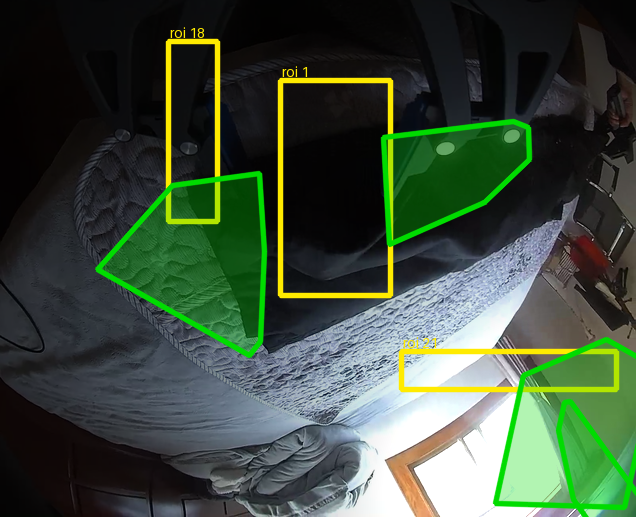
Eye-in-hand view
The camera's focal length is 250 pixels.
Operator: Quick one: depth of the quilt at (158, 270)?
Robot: about 18.4 centimeters
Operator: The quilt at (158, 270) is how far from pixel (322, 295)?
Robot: about 15.3 centimeters
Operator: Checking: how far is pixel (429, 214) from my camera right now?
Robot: about 17.5 centimeters
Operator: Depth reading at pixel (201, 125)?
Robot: about 6.8 centimeters
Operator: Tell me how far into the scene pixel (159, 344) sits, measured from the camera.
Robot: about 22.5 centimeters
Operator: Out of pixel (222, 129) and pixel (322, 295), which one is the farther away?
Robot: pixel (322, 295)
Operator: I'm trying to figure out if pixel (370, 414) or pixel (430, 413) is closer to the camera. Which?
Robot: pixel (370, 414)
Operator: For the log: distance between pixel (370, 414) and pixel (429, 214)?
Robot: about 119.1 centimeters
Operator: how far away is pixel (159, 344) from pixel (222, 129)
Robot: about 25.5 centimeters
